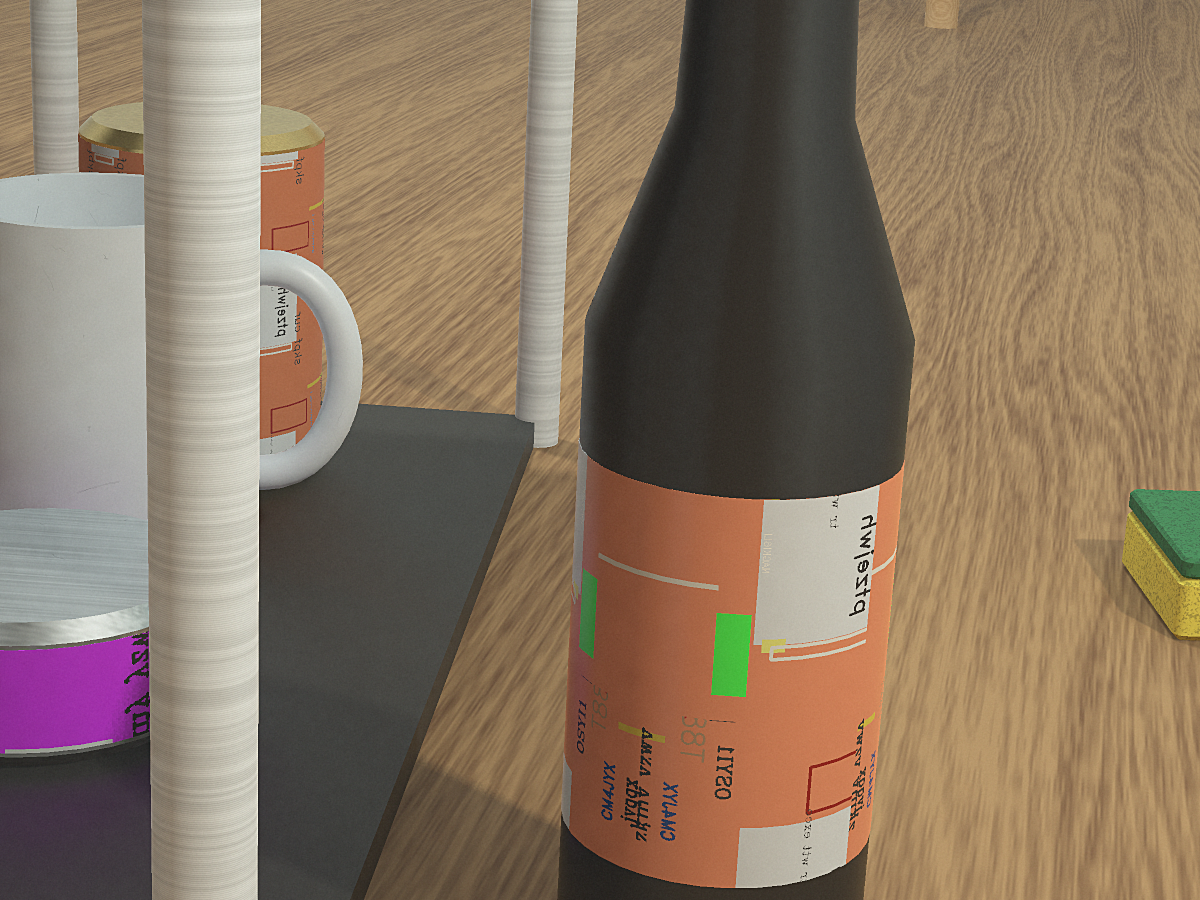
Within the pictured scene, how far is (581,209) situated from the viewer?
1.19m

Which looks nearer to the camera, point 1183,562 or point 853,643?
point 853,643

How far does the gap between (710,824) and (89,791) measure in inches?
6.50

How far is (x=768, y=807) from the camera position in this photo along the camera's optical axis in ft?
1.38

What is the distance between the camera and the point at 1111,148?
1438 millimetres

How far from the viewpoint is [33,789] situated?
51.7 cm

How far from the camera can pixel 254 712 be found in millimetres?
332

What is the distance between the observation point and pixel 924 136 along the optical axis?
1.45 meters

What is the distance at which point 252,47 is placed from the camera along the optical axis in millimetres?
302

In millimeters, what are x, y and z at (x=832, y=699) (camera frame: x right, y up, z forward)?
(42, -45, 420)

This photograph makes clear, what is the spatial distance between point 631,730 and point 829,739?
36mm

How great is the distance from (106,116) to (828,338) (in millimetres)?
368

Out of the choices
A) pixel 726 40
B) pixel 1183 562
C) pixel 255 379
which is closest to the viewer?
pixel 255 379

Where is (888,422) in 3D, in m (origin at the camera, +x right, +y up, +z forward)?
(0.051, 0.005, 0.411)

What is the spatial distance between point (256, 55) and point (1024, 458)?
1.813ft

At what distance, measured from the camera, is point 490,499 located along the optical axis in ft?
2.36

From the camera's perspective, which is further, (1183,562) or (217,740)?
(1183,562)

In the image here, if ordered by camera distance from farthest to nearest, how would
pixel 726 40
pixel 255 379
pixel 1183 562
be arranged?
pixel 1183 562 > pixel 726 40 > pixel 255 379

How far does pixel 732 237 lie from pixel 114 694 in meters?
0.21

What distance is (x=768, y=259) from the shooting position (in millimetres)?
396

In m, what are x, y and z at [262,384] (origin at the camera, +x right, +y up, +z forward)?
(-0.102, 0.020, 0.704)

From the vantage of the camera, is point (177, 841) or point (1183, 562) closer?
point (177, 841)

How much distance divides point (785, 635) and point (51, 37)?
1.493ft
